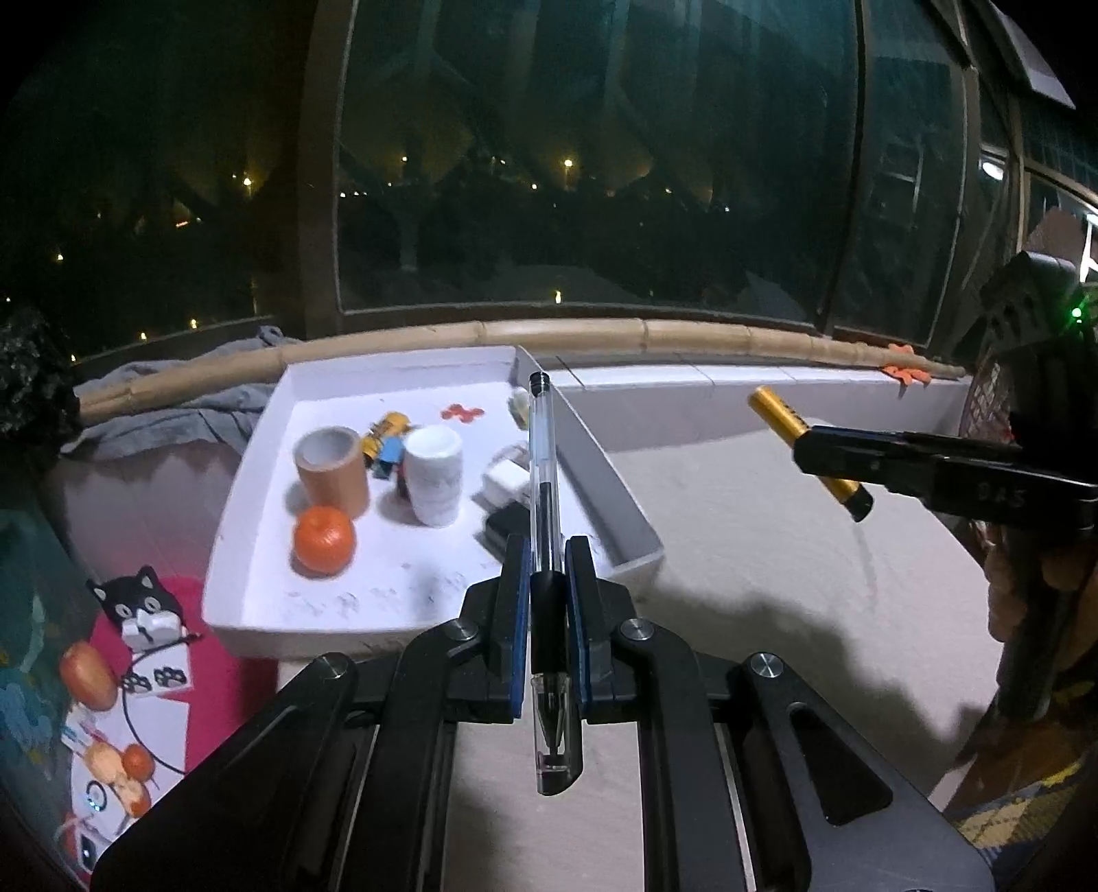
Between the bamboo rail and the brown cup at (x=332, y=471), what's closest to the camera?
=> brown cup
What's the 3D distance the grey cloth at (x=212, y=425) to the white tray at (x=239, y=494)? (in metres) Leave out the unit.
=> 0.199
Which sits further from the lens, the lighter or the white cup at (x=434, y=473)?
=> white cup
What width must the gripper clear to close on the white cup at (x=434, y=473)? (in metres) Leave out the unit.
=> 0.038
